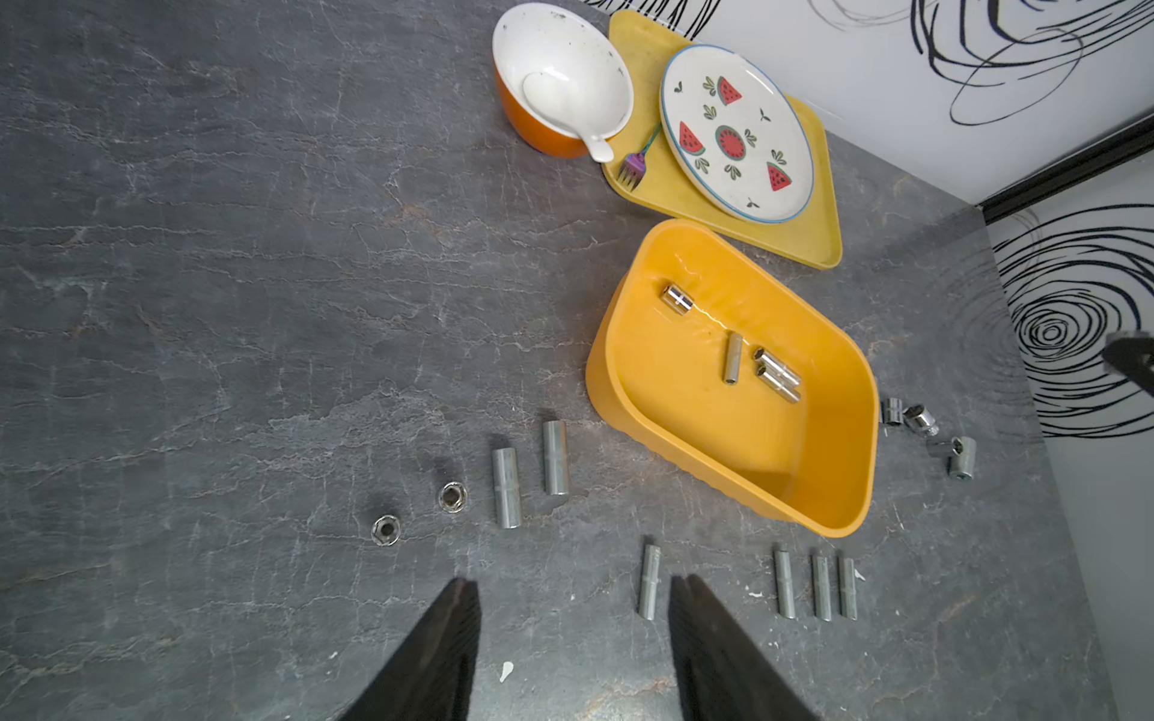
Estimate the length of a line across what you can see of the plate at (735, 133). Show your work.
True size ≈ 20.6 cm
Edge pixels: (682, 50), (787, 220)
Apparent size = √((787 − 682)² + (220 − 50)²) = 200 px
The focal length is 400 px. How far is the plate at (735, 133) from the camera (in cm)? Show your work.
Distance = focal length × true size / apparent size = 400 × 20.6 / 200 = 41.2 cm
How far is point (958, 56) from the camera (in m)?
0.489
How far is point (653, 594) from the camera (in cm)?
28.5
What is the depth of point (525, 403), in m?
0.295
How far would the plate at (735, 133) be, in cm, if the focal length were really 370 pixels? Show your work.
Distance = focal length × true size / apparent size = 370 × 20.6 / 200 = 38.1 cm
